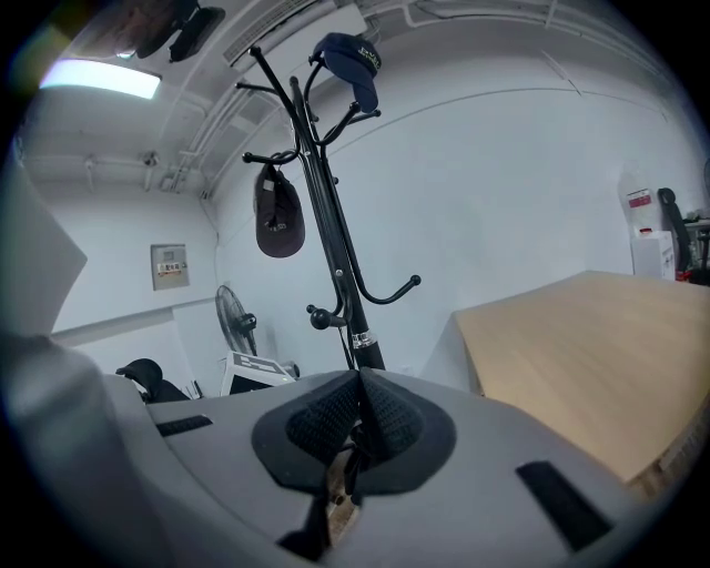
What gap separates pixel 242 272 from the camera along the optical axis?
180.8cm

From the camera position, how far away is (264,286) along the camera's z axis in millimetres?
1666

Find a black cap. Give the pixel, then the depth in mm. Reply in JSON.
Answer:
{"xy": [277, 216], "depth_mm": 473}

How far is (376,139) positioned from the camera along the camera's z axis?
3.463ft

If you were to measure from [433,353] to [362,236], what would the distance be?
97.5 centimetres

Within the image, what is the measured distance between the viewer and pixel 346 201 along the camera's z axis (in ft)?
3.95

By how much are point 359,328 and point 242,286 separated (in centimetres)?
210.7

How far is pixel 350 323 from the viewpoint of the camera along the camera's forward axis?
0.948 feet

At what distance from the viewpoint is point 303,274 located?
1.44 metres

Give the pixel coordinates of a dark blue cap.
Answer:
[348,61]

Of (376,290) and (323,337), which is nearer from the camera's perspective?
(376,290)

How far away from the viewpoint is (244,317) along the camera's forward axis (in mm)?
1425

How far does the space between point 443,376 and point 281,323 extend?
154.8 centimetres

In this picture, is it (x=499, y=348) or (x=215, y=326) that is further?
(x=215, y=326)

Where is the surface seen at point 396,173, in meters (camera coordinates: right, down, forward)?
(0.271, -0.774, 1.042)

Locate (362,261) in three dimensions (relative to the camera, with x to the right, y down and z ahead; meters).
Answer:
(0.032, -0.165, 1.210)

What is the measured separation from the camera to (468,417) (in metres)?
0.05

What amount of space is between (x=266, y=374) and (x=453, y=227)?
3.794ft

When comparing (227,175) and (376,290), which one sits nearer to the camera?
(376,290)
